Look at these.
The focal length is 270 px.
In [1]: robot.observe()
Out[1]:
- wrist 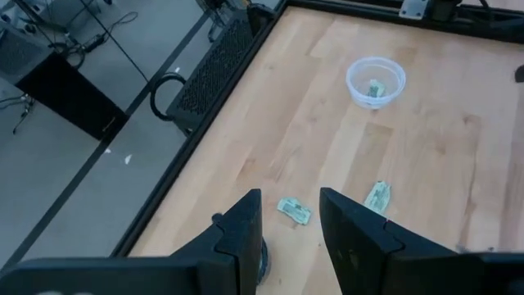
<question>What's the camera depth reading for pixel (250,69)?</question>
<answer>63.2 centimeters.</answer>
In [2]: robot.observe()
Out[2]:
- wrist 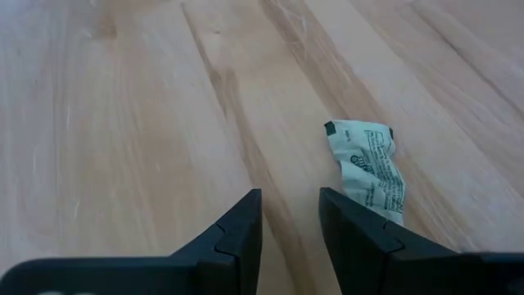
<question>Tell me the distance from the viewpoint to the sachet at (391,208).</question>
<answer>9.9 centimeters.</answer>
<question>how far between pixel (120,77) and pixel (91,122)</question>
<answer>2.9 centimeters.</answer>
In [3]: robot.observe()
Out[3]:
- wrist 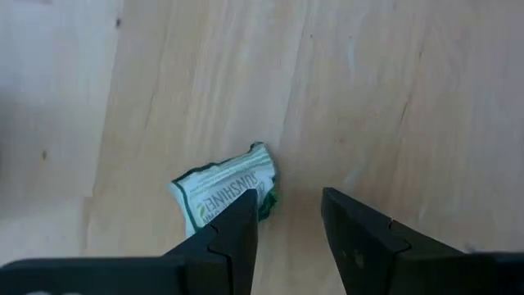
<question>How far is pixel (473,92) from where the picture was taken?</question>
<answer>9.6 centimeters.</answer>
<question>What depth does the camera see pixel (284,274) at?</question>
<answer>11.3 centimeters.</answer>
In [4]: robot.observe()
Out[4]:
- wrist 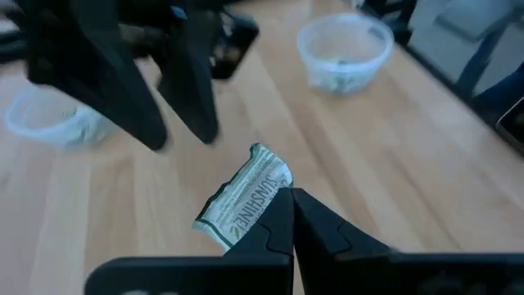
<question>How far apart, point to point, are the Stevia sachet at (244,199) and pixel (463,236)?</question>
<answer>20.1 centimeters.</answer>
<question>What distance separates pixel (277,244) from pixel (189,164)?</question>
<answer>24.0 centimeters.</answer>
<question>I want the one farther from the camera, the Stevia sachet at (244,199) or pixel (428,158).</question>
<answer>Pixel (428,158).</answer>
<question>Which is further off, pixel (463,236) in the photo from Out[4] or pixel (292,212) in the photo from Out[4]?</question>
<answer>Pixel (463,236) in the photo from Out[4].</answer>
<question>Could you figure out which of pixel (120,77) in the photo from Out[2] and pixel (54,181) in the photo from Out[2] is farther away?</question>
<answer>Pixel (120,77) in the photo from Out[2].</answer>
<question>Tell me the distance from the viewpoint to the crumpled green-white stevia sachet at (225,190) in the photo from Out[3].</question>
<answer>11.4 centimeters.</answer>
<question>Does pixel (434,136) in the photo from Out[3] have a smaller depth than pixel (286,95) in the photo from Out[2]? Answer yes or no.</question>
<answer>Yes.</answer>
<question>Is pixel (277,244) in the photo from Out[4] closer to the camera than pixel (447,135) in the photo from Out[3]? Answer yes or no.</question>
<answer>Yes.</answer>
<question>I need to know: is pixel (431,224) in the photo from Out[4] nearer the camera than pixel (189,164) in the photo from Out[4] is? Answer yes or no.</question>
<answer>Yes.</answer>
